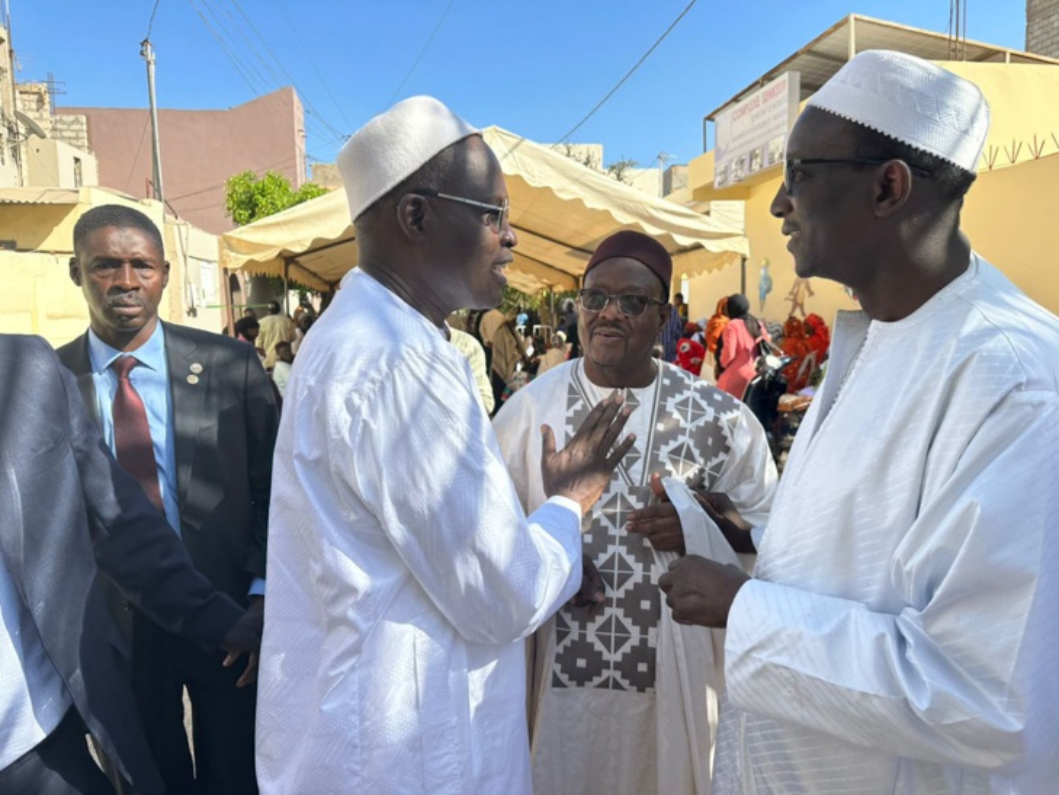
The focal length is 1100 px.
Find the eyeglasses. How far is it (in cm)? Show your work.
Position in the image: (831, 162)
Endpoints: (783, 170), (928, 172)
Apparent size = sqrt((928 - 783)^2 + (172 - 170)^2) = 145 px
Real size: about 17.9 cm
Depth = focal length * real size / apparent size = 1100 * 17.9 / 145 = 135.8 cm
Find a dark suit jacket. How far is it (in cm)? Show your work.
Position in the image: (212, 448)
Endpoints: (177, 326), (244, 602)
Apparent size = sqrt((244 - 177)^2 + (602 - 326)^2) = 284 px
Real size: about 50.3 cm
Depth = focal length * real size / apparent size = 1100 * 50.3 / 284 = 194.8 cm
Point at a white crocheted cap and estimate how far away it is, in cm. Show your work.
Position in the image: (910, 103)
Endpoints: (833, 77), (988, 132)
Apparent size = sqrt((988 - 833)^2 + (132 - 77)^2) = 164 px
Real size: about 19.3 cm
Depth = focal length * real size / apparent size = 1100 * 19.3 / 164 = 129.5 cm
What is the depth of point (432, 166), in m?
1.400
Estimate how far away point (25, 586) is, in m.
1.343
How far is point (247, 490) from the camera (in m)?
1.947
